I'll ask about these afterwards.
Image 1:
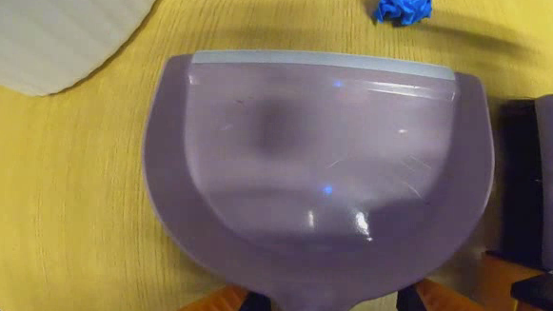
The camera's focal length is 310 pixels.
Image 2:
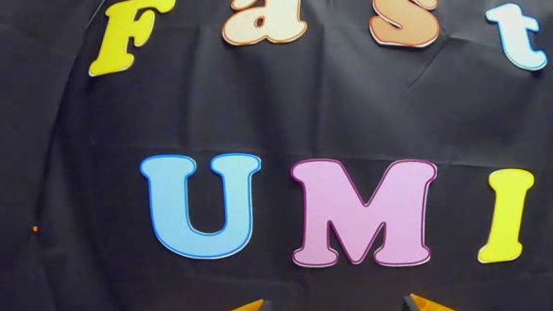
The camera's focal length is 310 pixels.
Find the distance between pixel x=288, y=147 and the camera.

632 mm

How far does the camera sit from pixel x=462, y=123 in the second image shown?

572 mm

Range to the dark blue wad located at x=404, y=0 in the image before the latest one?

182 mm

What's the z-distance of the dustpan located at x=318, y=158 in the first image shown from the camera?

167 mm

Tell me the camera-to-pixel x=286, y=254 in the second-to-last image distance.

150 mm

